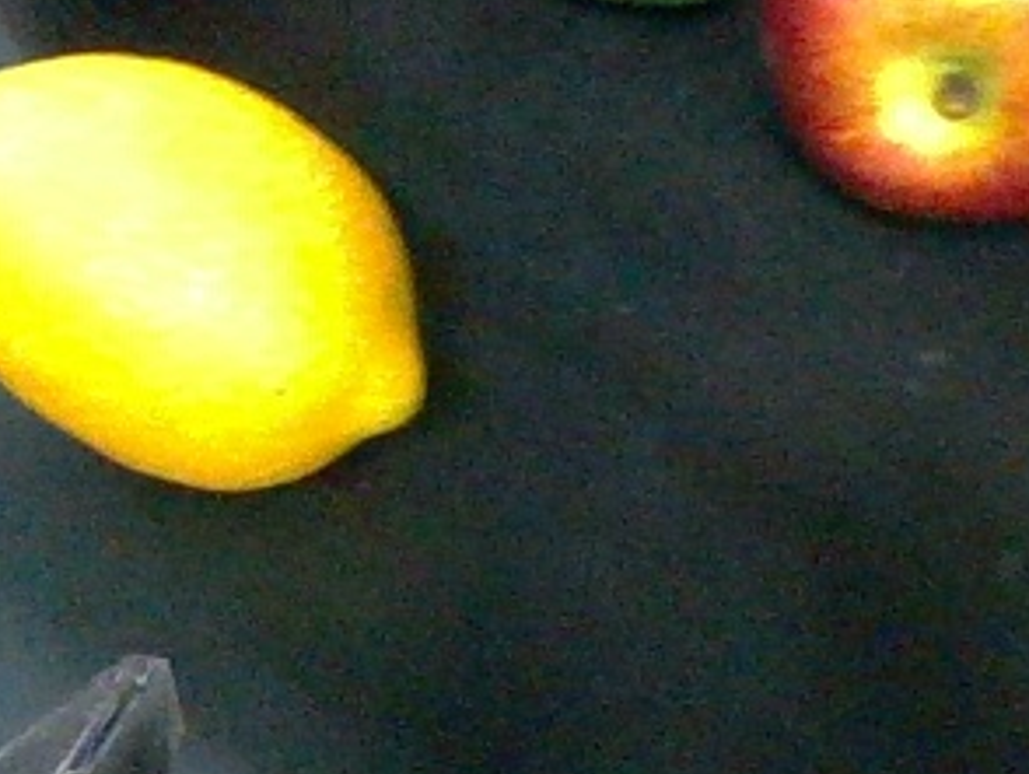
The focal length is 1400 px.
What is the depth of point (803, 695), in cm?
23.7
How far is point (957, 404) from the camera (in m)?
0.27
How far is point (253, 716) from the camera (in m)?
0.22
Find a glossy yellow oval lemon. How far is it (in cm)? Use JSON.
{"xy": [166, 267], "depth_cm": 20.4}
